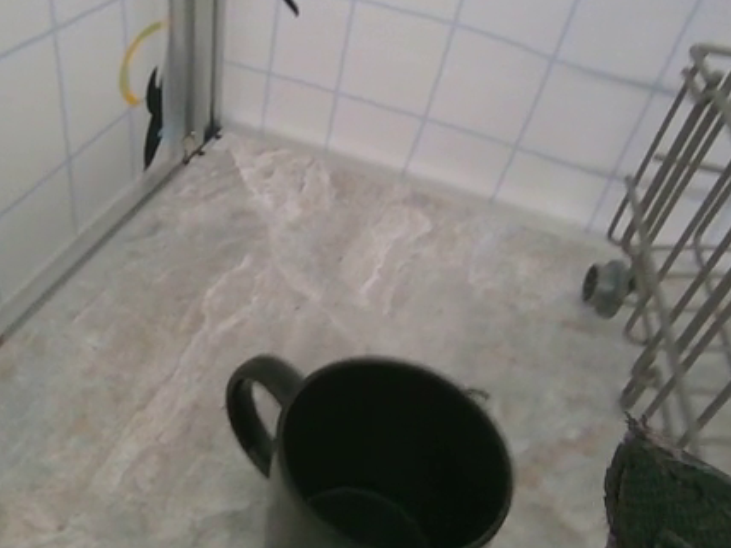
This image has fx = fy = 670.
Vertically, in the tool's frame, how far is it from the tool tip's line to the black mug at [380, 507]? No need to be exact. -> On the wrist cam picture, the black mug at [380, 507] is away from where the fingers aim, vertically, by 18 centimeters down.
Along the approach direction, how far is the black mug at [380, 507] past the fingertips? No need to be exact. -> Depth-wise, along the approach, the black mug at [380, 507] lies in front of the fingers by 15 centimeters.
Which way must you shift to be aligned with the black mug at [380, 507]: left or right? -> Measured against the claw, the black mug at [380, 507] lies right.
